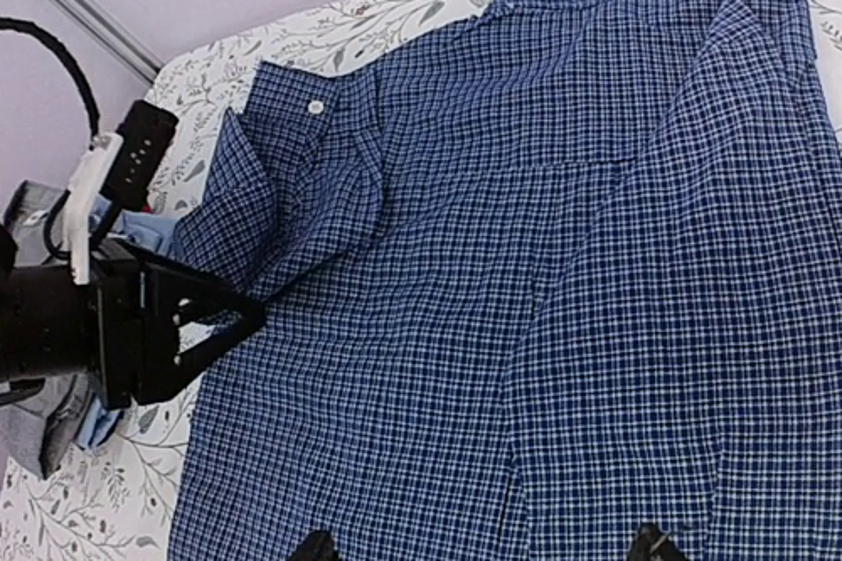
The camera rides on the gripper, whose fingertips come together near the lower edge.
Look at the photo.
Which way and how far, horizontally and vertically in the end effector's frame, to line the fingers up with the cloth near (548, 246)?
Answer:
Right by 4.2cm and down by 4.6cm
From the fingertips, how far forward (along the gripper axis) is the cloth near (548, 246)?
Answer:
24.1cm
